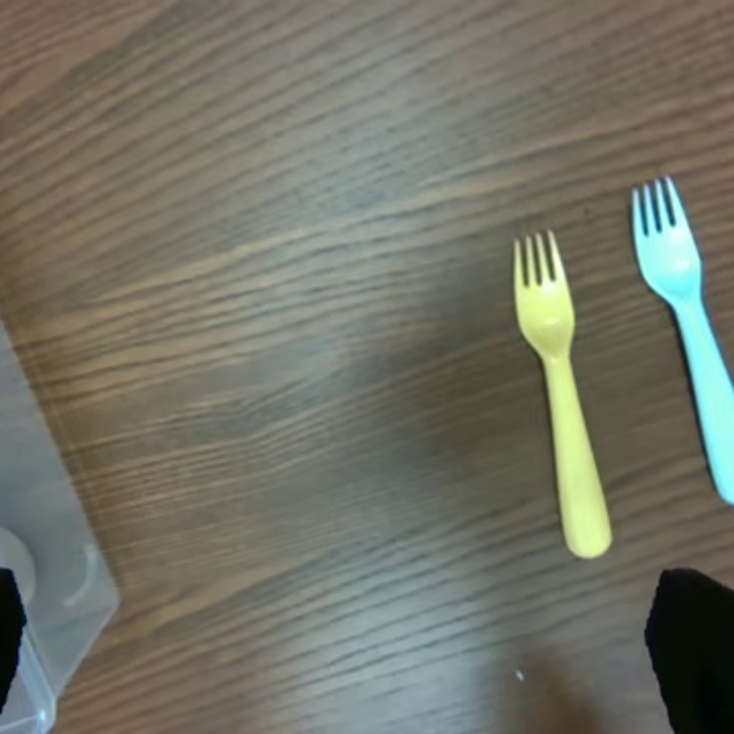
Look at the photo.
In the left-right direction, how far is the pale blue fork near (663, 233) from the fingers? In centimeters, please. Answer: Right by 15.2 centimeters
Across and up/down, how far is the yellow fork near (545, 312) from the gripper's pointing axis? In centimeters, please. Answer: Right by 10.2 centimeters, down by 3.5 centimeters
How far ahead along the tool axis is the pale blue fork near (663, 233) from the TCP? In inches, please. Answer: Around 8.8 inches
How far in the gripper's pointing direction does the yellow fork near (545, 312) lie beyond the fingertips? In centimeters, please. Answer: Around 22.0 centimeters
